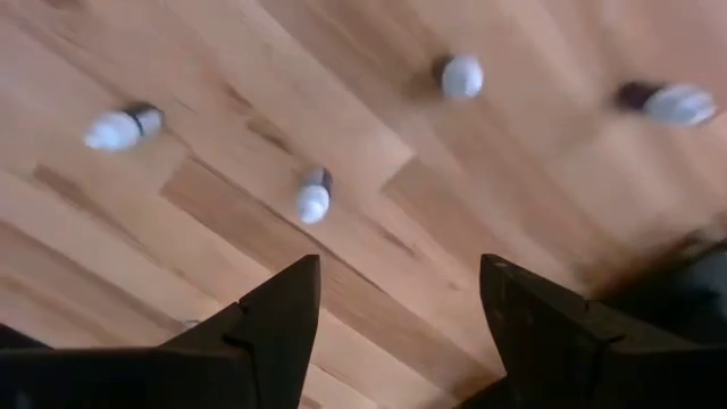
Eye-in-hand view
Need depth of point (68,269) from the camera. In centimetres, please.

Somewhere near 28.0 cm.

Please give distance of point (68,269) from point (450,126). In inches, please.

11.9 in or so.

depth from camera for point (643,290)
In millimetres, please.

Somewhere near 278 mm.

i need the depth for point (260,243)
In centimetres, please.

I'd estimate 26.0 cm.

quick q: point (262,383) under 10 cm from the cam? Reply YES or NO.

YES

